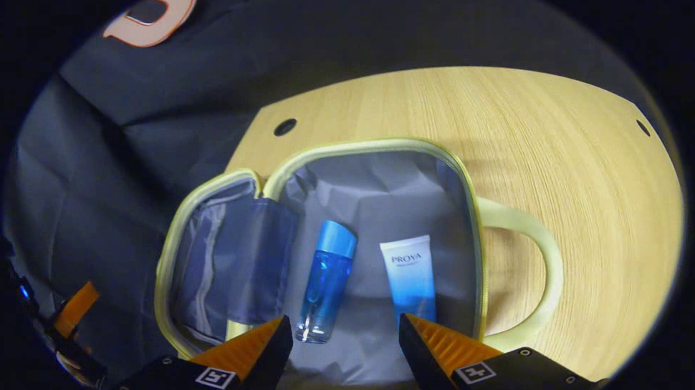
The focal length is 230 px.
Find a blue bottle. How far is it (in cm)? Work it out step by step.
Pixel: (332, 262)
Opposite edges: (309, 279), (344, 288)
Span in pixels = √((344 − 309)² + (288 − 279)²) = 36 px
Actual span ≈ 3.9 cm
Depth = focal length × actual span / span in pixels = 230 × 3.9 / 36 = 24.9 cm
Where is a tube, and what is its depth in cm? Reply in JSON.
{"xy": [408, 257], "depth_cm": 21.8}
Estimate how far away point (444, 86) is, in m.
0.29
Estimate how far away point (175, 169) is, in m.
0.58
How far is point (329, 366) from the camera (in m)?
0.21
